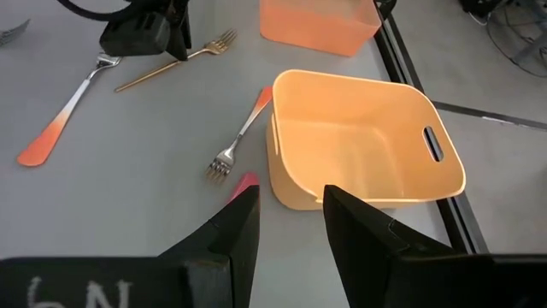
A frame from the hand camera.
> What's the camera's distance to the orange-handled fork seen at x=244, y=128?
33.6 cm
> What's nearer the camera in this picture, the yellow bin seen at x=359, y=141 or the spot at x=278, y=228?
the spot at x=278, y=228
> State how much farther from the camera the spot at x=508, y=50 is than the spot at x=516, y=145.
72.0 cm
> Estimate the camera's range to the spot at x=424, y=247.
6.4 cm
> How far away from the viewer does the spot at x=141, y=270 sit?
3.5 cm
